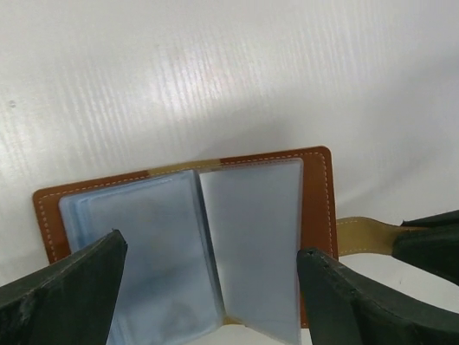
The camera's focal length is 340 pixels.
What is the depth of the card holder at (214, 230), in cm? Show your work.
Physical size ≈ 10.0 cm
Edge pixels: (180, 164), (200, 336)
Apparent size = √((200 - 180)² + (336 - 164)²) = 173 px
Depth = focal length · physical size / apparent size = 340 · 10.0 / 173 = 19.7 cm
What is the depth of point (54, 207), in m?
0.166
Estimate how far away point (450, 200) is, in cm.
28.8
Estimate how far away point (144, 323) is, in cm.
18.3
